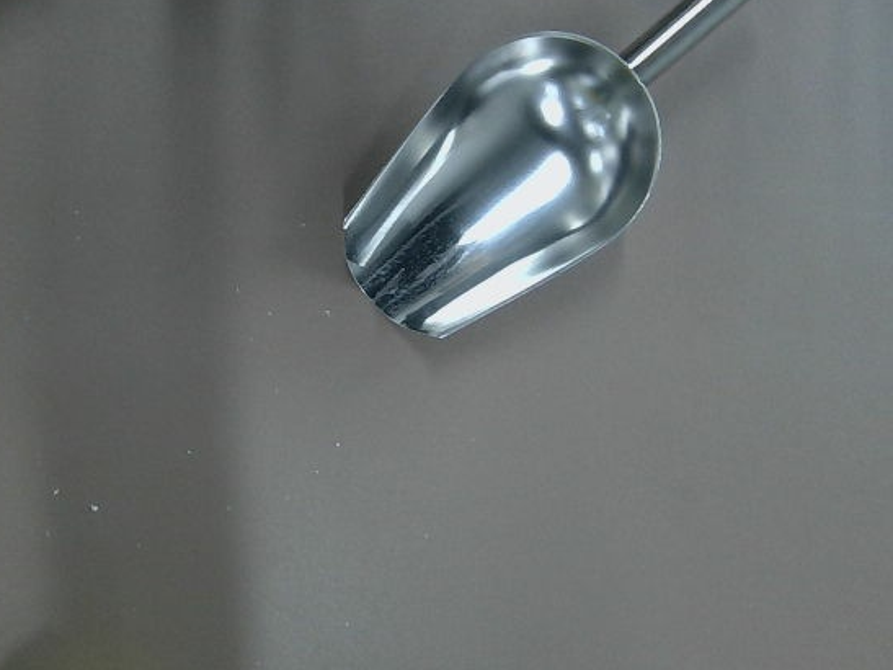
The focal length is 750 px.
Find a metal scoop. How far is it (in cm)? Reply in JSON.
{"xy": [510, 188], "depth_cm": 34.3}
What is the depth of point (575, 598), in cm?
36.9
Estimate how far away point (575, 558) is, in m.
0.369
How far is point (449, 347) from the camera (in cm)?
36.4
